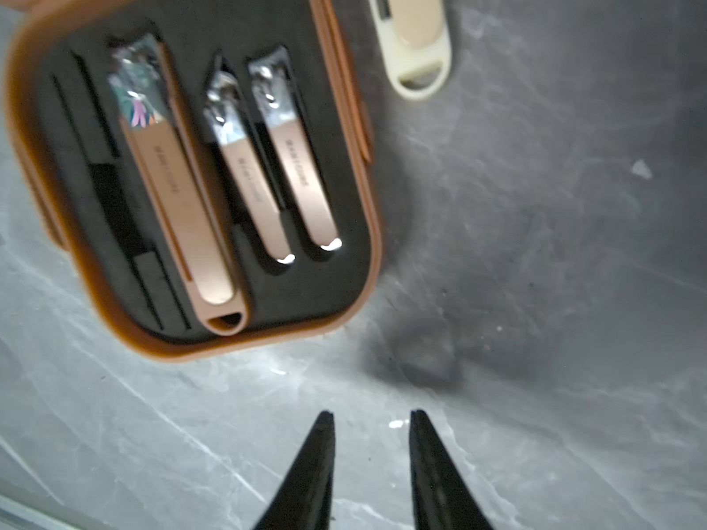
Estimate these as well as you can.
Would you say the spot at 517,365 or the spot at 88,435 is farther from the camera?
[A] the spot at 517,365
[B] the spot at 88,435
Answer: [B] the spot at 88,435
Give the depth of the spot at 48,482 relative to the camera.
[A] 7.6 cm
[B] 1.6 cm
[C] 16.4 cm
[D] 3.5 cm
Answer: [C] 16.4 cm
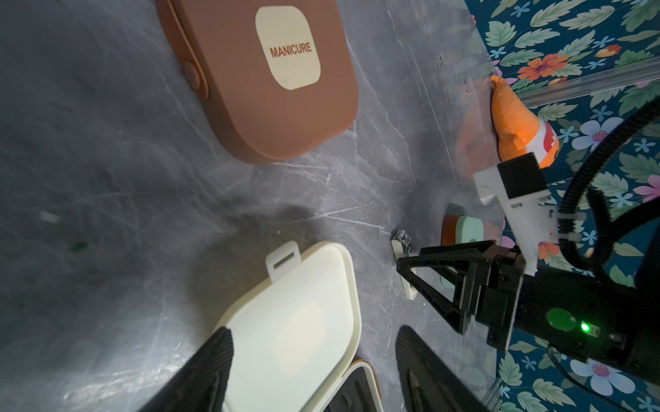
Would you say the spot at 315,179 or the spot at 83,287 is farther from the camera?
[A] the spot at 83,287
[B] the spot at 315,179
Answer: [B] the spot at 315,179
Give the depth of the spot at 98,245 relative to the camera.
[A] 10.1 cm
[B] 4.6 cm
Answer: [A] 10.1 cm
